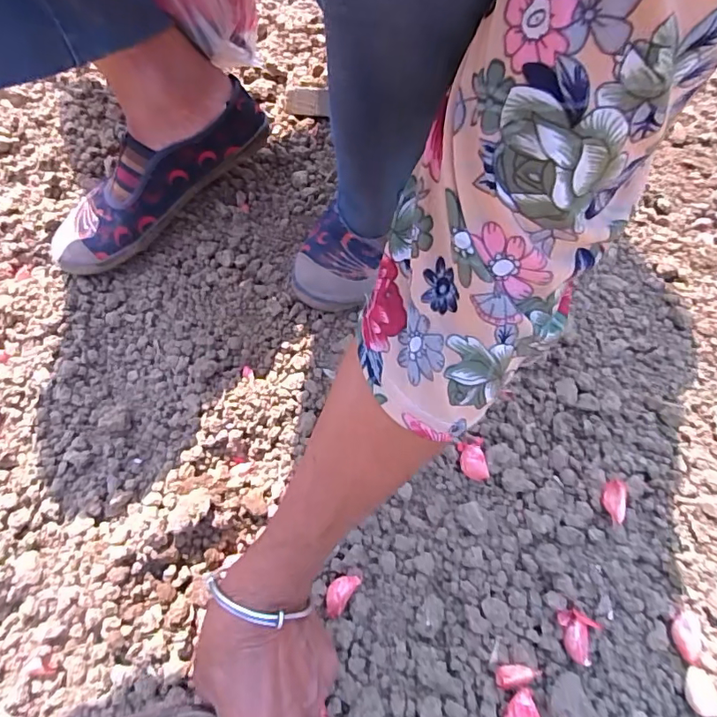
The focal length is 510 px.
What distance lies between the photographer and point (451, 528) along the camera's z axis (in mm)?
420

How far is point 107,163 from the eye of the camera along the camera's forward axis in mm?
499

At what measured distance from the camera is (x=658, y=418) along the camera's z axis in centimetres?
45.3

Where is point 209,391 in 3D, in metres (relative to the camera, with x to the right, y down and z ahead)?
(-0.129, 0.026, 0.435)

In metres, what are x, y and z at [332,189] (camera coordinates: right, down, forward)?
(-0.029, -0.180, 0.514)

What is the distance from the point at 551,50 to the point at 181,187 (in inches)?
15.39

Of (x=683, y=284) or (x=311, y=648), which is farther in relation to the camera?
(x=683, y=284)

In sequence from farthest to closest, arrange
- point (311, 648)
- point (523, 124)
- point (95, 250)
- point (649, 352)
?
point (649, 352), point (95, 250), point (311, 648), point (523, 124)

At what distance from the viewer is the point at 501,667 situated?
387mm

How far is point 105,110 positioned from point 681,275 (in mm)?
623

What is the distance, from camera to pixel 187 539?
406mm

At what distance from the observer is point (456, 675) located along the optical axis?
0.389 metres

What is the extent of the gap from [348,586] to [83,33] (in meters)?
0.455

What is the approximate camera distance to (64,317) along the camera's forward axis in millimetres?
442

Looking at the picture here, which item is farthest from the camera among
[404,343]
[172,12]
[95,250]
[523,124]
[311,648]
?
[95,250]

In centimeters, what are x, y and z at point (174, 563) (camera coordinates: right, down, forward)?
(-14.1, 15.2, 39.7)

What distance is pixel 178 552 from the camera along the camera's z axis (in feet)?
1.309

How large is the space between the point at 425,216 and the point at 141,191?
33.4 cm

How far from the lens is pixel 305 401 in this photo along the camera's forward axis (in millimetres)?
440

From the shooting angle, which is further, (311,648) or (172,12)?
(172,12)

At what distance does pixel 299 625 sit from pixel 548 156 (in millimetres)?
299

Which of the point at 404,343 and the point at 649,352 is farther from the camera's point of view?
the point at 649,352

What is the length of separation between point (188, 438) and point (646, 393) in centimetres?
39.6
